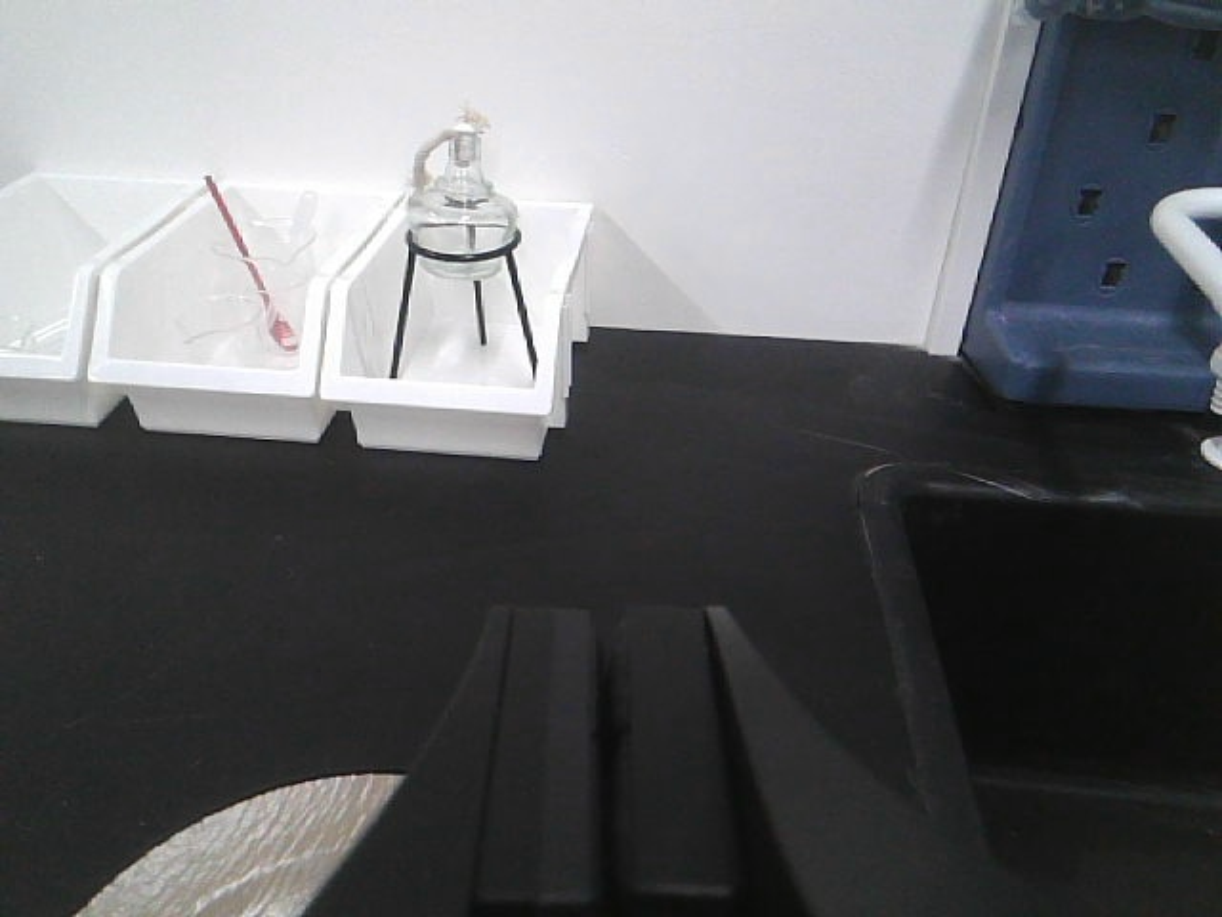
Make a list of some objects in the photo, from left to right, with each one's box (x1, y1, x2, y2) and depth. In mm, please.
- white plastic bin: [0, 174, 200, 426]; 812 mm
- white plastic bin: [90, 183, 401, 441]; 639 mm
- red spoon: [204, 176, 298, 352]; 774 mm
- white plastic bin: [321, 203, 590, 458]; 624 mm
- glass flask: [409, 109, 517, 281]; 650 mm
- black sink: [863, 468, 1222, 915]; 703 mm
- blue plastic rack: [962, 17, 1222, 411]; 758 mm

